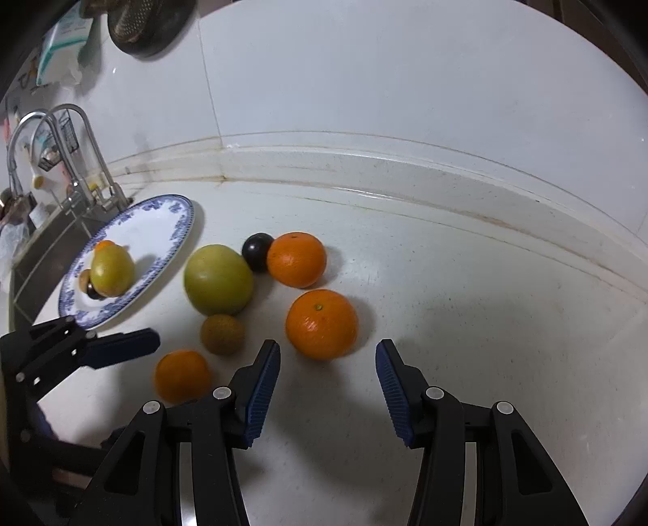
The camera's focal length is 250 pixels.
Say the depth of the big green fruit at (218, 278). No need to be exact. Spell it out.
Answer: Six inches
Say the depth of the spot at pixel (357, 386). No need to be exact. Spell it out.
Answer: Five inches
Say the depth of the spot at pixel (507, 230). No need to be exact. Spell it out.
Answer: Eight inches
